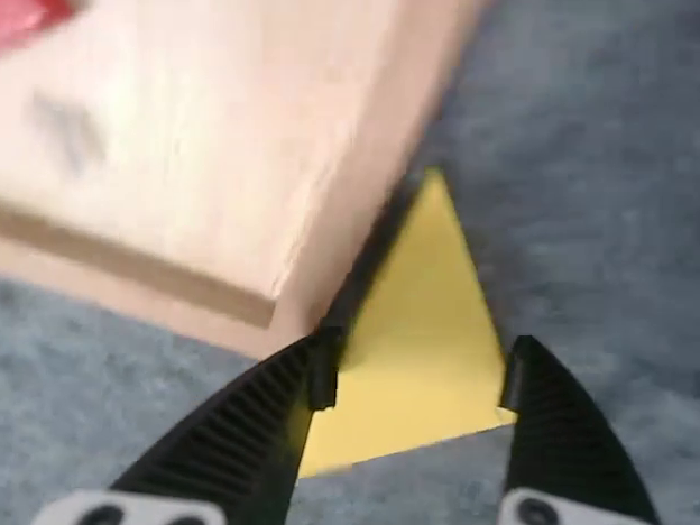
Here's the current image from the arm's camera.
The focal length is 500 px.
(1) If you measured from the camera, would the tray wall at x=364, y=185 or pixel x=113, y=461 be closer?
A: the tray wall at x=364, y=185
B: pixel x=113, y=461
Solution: A
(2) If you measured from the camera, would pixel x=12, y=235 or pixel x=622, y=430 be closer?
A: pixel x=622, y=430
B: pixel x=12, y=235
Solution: B
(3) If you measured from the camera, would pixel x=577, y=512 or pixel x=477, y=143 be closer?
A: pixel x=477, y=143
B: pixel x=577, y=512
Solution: B
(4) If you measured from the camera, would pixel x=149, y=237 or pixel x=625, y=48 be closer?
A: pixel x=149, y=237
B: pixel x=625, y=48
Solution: B
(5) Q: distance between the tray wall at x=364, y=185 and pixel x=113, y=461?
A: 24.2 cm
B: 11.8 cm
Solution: B
